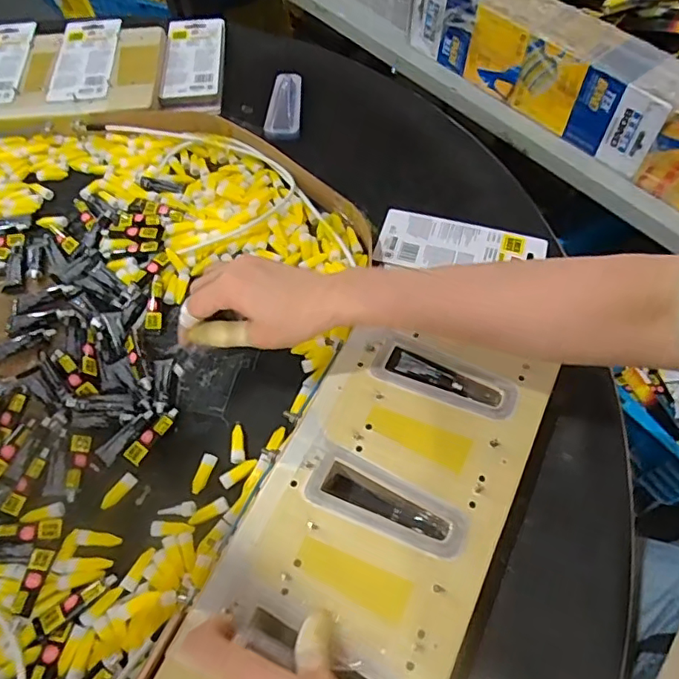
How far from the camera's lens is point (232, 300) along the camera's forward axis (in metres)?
0.383

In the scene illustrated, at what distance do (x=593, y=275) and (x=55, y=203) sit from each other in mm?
550

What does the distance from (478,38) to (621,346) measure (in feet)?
1.542

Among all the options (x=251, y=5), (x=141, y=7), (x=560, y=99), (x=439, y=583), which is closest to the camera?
(x=439, y=583)

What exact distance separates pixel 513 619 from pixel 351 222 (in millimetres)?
374

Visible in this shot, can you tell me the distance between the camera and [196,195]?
590mm

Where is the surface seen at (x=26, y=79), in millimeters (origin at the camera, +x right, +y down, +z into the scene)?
(-382, -317, 664)

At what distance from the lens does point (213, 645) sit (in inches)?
11.64

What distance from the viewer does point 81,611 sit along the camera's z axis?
0.385m

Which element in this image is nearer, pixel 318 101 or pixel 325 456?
pixel 325 456

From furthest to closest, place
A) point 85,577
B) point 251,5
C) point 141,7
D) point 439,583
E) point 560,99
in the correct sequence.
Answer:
point 141,7, point 251,5, point 560,99, point 85,577, point 439,583

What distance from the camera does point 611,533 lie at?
40.5 centimetres

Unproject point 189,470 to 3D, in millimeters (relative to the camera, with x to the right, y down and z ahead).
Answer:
(-120, 106, 438)

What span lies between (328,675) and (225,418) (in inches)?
8.91

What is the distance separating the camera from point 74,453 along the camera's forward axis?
1.448 ft

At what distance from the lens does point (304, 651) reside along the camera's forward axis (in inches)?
12.45

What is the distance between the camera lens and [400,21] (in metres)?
0.730

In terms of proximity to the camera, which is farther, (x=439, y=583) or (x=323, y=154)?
(x=323, y=154)

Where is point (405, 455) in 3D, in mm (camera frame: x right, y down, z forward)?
(49, 86, 404)

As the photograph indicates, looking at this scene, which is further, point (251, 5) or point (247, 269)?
point (251, 5)

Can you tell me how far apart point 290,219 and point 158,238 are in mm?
134

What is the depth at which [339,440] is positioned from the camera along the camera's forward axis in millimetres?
411

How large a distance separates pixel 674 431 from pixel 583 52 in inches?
19.98
